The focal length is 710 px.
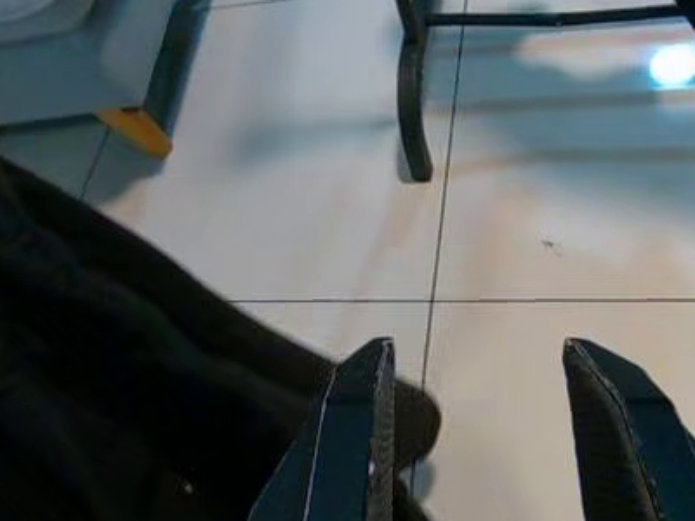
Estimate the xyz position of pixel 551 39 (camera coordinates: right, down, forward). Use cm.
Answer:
(29.7, -32.3, 99.7)

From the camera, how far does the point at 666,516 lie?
69 mm

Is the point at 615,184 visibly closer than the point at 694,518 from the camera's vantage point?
No

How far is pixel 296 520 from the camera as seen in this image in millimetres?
74

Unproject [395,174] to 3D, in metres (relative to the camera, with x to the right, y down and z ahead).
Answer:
(0.067, -0.118, 0.968)

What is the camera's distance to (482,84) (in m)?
0.998

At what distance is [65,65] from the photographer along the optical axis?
887mm

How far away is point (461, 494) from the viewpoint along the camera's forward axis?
0.741 meters

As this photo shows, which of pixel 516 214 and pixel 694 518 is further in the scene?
pixel 516 214

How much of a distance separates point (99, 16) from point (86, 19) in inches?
1.06

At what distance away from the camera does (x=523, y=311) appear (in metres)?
0.817

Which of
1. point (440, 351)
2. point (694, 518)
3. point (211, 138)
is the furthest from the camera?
point (211, 138)

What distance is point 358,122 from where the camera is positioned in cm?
103.6

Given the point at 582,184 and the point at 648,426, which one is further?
the point at 582,184

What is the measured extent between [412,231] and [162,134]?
17.24 inches

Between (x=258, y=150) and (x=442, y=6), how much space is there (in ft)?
1.212

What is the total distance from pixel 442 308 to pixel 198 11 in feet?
2.499

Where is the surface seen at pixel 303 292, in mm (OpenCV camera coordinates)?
(-56, 42, 924)

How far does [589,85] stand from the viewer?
0.936 m

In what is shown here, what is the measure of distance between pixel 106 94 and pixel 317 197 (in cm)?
29.7

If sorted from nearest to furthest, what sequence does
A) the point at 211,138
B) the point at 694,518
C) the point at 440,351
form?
1. the point at 694,518
2. the point at 440,351
3. the point at 211,138

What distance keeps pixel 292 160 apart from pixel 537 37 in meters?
0.402

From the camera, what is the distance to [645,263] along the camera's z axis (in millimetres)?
798
